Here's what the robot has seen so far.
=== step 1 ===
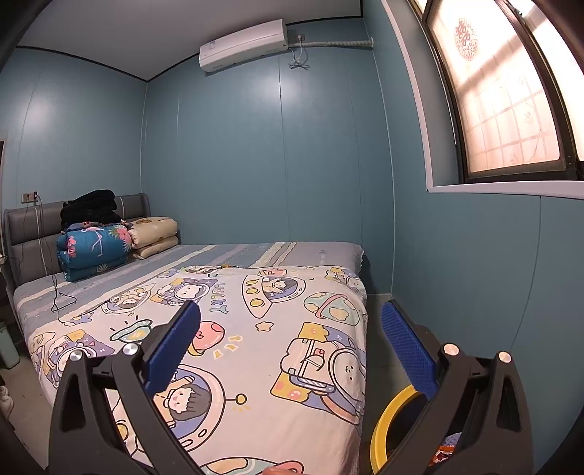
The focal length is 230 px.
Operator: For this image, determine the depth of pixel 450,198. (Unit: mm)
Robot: ~608 mm
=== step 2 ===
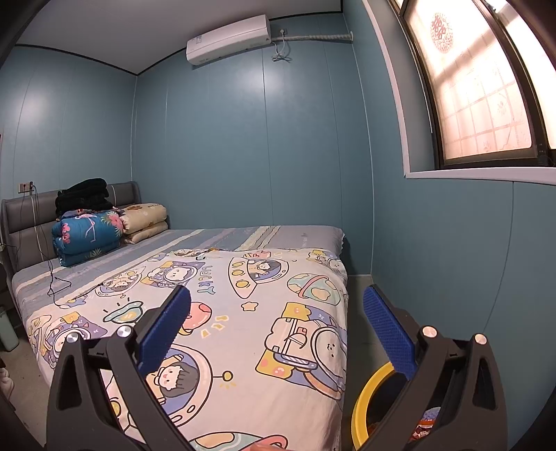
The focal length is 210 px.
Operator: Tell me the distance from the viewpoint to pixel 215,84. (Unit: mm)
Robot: ~1750 mm
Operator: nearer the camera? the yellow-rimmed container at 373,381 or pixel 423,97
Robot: the yellow-rimmed container at 373,381
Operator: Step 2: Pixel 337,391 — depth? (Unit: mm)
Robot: ~307 mm
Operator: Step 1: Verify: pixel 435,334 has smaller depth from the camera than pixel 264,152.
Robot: yes
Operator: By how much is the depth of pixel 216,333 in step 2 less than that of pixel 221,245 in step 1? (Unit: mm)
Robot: 1522 mm
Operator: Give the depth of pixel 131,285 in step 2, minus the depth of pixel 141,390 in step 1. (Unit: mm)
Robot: 668 mm
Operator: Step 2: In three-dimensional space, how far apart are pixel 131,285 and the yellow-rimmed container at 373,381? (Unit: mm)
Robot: ~897 mm
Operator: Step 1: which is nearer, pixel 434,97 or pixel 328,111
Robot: pixel 434,97
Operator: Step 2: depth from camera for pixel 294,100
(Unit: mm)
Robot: ~1615 mm
